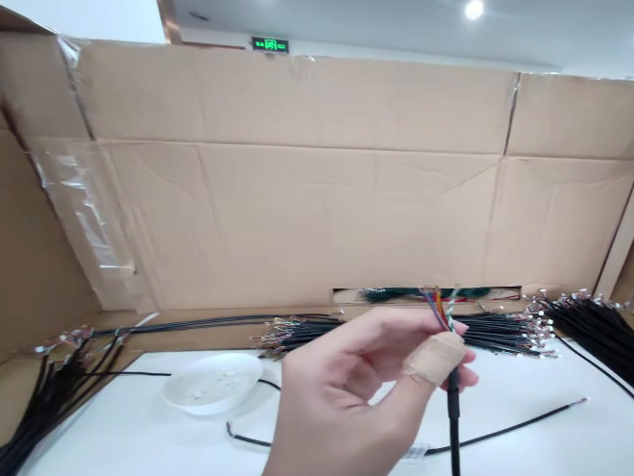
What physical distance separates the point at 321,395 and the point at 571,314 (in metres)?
0.69

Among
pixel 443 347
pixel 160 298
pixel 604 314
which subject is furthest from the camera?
pixel 160 298

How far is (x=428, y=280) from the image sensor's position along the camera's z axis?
0.67m

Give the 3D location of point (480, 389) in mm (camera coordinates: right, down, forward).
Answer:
(237, 301, 387)

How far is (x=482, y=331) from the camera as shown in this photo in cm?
52.7

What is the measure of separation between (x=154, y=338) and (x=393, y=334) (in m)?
0.66

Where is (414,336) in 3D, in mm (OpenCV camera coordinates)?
(45, 62, 136)

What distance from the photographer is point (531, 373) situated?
40.3 centimetres

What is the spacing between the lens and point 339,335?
0.416 feet

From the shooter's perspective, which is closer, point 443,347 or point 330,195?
point 443,347

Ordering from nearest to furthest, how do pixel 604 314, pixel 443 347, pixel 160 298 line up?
pixel 443 347 → pixel 604 314 → pixel 160 298

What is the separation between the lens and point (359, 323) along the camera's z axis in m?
0.13

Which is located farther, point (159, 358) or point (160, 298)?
point (160, 298)

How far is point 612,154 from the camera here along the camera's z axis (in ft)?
1.75

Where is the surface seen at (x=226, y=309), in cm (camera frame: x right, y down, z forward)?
(-19.6, 22.2, 77.2)

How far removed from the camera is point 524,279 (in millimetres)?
654

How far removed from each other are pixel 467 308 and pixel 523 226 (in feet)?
0.94

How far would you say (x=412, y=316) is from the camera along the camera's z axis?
0.13 metres

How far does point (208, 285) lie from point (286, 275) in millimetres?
169

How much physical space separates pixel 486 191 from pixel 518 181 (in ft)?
0.25

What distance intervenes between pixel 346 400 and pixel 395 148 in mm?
583

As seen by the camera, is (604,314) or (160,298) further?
(160,298)

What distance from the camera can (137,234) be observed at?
0.73 meters
